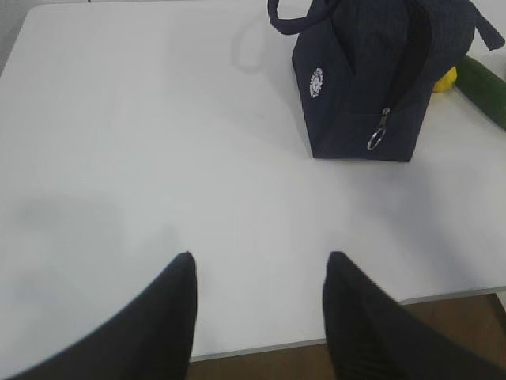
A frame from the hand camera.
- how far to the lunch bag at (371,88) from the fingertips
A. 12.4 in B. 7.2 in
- A
